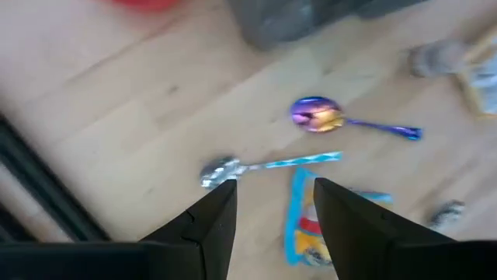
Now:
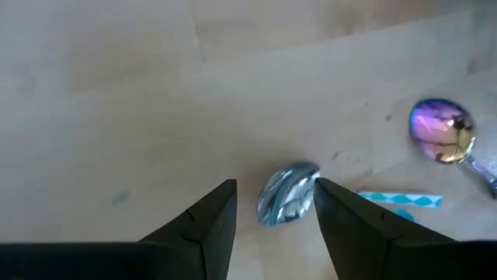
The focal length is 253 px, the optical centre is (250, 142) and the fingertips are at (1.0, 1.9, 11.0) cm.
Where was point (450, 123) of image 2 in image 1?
[321, 108]
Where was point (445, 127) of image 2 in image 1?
[319, 112]
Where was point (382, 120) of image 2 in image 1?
[270, 123]
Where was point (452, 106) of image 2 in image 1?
[318, 99]
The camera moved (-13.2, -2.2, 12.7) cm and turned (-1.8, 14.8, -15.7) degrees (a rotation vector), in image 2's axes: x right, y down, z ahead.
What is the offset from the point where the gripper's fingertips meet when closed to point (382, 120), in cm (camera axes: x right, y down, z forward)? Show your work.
Same point in image 1: (270, 123)
Lens distortion: small
With the camera's turn undone = (270, 123) rotated by (1.8, -14.8, 15.7) degrees = (211, 112)
Disparity in x = 211 - 382 = -171 px
Pixels from centre = 211 - 250 = -39 px
Depth = (focal length · move right - pixels from centre · move ahead) / disparity = (253 · (-13.2) - (-39) · 12.7) / (-171) = (-3339.6 - (-495.3)) / (-171) = -2844.3 / (-171) = 16.6 cm
Right of the camera = (x - centre x) · depth / focal length = (382 - 250) · 16.6 / 253 = 8.7 cm
Down from the camera = (y - centre y) · depth / focal length = (120 - 142) · 16.6 / 253 = -1.4 cm
Offset = (right, down, depth) - fingertips = (8.7, -1.4, 16.6) - (1.0, 1.9, 11.0) = (7.7, -3.3, 5.6) cm
Between the fingers? no
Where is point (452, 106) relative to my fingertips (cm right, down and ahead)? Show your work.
Same point in image 1: (318, 99)
Lens distortion: small
With the camera's turn undone = (318, 99) rotated by (1.8, -14.8, 15.7) degrees = (262, 103)
Disparity in x = 262 - 452 = -190 px
Pixels from centre = 262 - 250 = 12 px
Depth = (focal length · move right - pixels from centre · move ahead) / disparity = (253 · (-13.2) - 12 · 12.7) / (-190) = (-3339.6 - 152.4) / (-190) = -3492 / (-190) = 18.4 cm
Right of the camera ≈ 14.9 cm
Down from the camera ≈ -2.7 cm
Offset = (right, down, depth) - fingertips = (14.9, -2.7, 18.4) - (1.0, 1.9, 11.0) = (13.9, -4.6, 7.4) cm
Between the fingers? no
